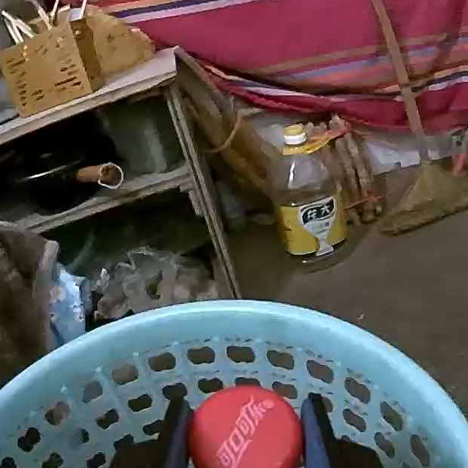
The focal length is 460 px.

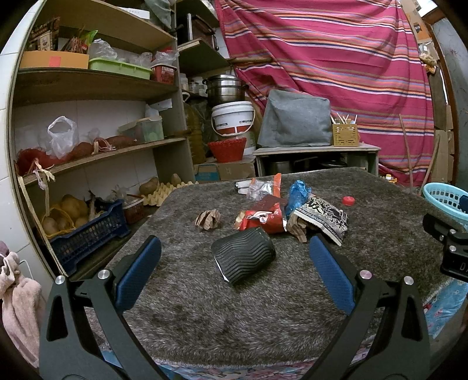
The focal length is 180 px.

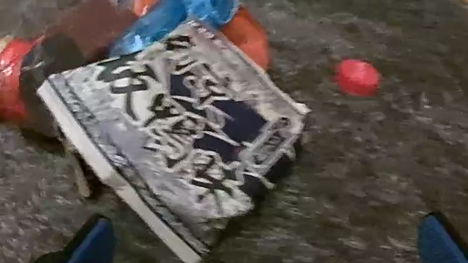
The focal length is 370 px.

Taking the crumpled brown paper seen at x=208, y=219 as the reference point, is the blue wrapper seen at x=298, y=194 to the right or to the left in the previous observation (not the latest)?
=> right
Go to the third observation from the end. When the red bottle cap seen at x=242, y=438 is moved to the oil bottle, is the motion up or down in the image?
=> up
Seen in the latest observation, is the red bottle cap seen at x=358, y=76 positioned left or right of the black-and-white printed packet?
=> right
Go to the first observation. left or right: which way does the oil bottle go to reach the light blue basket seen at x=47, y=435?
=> left
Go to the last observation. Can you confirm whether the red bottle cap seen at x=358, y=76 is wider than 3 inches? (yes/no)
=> no
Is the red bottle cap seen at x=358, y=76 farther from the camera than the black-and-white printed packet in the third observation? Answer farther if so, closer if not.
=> farther
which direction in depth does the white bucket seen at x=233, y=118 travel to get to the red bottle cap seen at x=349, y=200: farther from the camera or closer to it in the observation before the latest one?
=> closer
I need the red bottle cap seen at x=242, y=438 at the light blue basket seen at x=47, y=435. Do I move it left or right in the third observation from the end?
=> left
